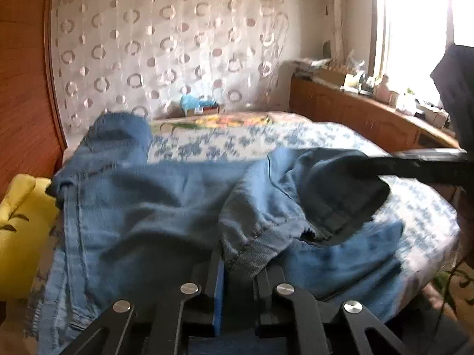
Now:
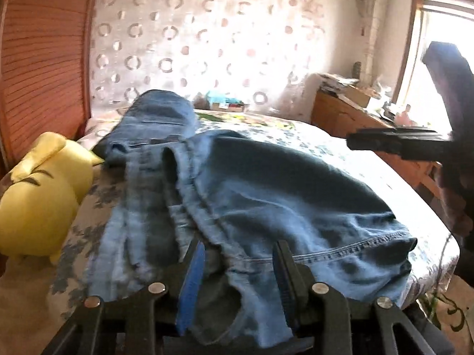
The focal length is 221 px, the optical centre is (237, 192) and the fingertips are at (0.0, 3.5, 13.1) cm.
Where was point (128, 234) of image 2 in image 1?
[67, 278]
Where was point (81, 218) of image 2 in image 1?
[42, 261]
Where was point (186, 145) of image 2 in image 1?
[112, 175]
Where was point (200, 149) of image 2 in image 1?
[124, 178]
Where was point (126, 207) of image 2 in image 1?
[65, 250]
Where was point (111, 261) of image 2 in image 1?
[54, 307]
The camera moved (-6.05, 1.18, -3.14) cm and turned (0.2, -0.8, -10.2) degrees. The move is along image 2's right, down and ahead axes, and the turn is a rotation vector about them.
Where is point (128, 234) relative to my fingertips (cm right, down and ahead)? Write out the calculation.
Match in image 1: (67, 278)
Lens distortion: too large to triangulate
Depth by eye ≈ 16.6 cm
Right of the camera ≈ -9.2 cm
Down from the camera ≈ 3.5 cm
From the fingertips = (right, down, depth) - fingertips = (-9.2, 3.5, 16.6) - (0.0, 3.5, 13.1) = (-9.2, 0.0, 3.5) cm
If I closed now, would that point be between the fingertips? no
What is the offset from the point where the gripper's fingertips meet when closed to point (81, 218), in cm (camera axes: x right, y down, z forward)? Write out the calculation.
Match in image 1: (42, 261)
Lens distortion: too large to triangulate
Depth by eye ≈ 21.4 cm
Right of the camera ≈ -18.7 cm
Down from the camera ≈ 3.1 cm
From the fingertips = (right, down, depth) - fingertips = (-18.7, 3.1, 21.4) - (0.0, 3.5, 13.1) = (-18.7, -0.4, 8.3) cm
If I closed now, would that point be between the fingertips? no
